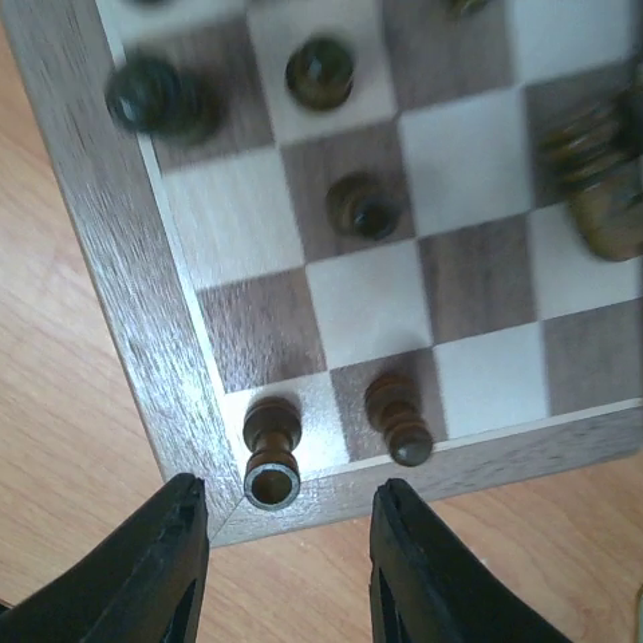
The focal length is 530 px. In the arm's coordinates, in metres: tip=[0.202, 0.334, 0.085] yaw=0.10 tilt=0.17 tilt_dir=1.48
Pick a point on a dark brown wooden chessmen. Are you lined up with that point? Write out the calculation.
Dark brown wooden chessmen: at (272, 421)
Spot straight below the gripper: (291, 376)
Gap right in the image ≈ -0.005 m
Gap up in the image ≈ -0.009 m
Image right, in the arm's axes = (cos(yaw), sin(yaw)) = (cos(0.10), sin(0.10)) = (0.995, 0.100)
Image up, in the arm's axes = (-sin(yaw), cos(yaw)) = (-0.100, 0.995)
Move = gap right × image right + gap up × image up = -0.005 × (0.995, 0.100) + (-0.009) × (-0.100, 0.995) = (-0.004, -0.009) m
Goal = tip + move = (0.202, 0.334) + (-0.004, -0.009) = (0.198, 0.325) m
Length of the move = √((-0.004)² + (-0.009)²) = 0.010 m
Lined up (within 0.02 m)? 0.010 < 0.02, so yes
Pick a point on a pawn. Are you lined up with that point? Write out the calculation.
Pawn: at (157, 101)
Spot straight below the gripper: (291, 376)
Gap right in the image ≈ -0.020 m
Gap up in the image ≈ 0.068 m
Image right, in the arm's axes = (cos(yaw), sin(yaw)) = (cos(0.10), sin(0.10)) = (0.995, 0.100)
Image up, in the arm's axes = (-sin(yaw), cos(yaw)) = (-0.100, 0.995)
Move = gap right × image right + gap up × image up = -0.020 × (0.995, 0.100) + 0.068 × (-0.100, 0.995) = (-0.027, 0.066) m
Goal = tip + move = (0.202, 0.334) + (-0.027, 0.066) = (0.175, 0.400) m
Length of the move = √((-0.027)² + 0.066²) = 0.071 m
Lined up (within 0.02 m)? 0.071 ≥ 0.02, so no
